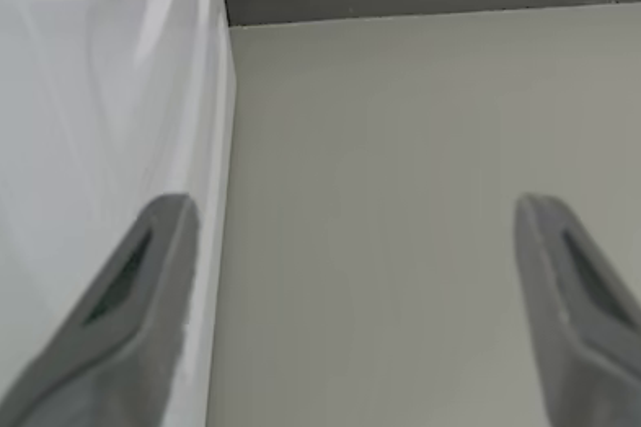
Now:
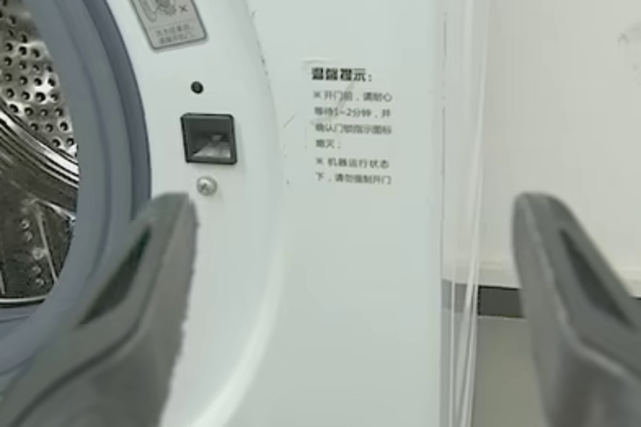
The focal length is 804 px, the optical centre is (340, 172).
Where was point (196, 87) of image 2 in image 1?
out of view
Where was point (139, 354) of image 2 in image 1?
on the gripper
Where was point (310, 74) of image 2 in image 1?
out of view
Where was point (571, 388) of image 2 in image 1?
on the gripper
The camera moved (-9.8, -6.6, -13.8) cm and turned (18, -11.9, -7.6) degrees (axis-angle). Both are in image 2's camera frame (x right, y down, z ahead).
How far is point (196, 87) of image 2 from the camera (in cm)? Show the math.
In image 1: out of view, so can't triangulate
Estimated depth ≈ 33.0 cm
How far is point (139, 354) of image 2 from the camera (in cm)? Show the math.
In image 1: it moves with the camera, so can't triangulate
Estimated depth ≈ 8.4 cm
